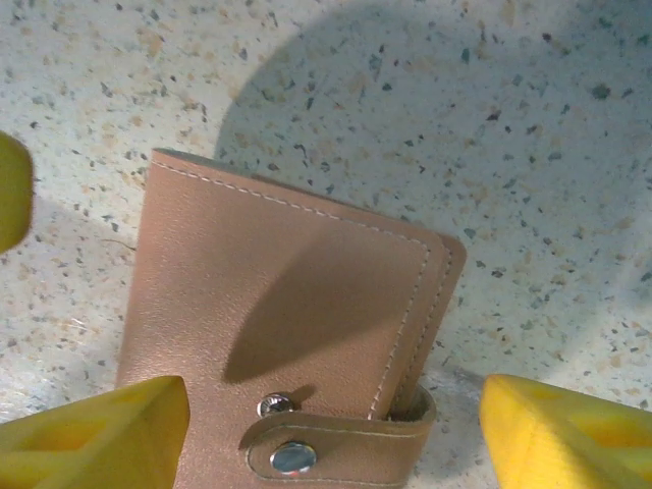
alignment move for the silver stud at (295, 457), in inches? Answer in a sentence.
The planar move that aligns the end effector with the silver stud at (295, 457) is 0.3 in to the left and 0.3 in down.

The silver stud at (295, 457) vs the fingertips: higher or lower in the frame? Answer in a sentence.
The silver stud at (295, 457) is lower in the frame.

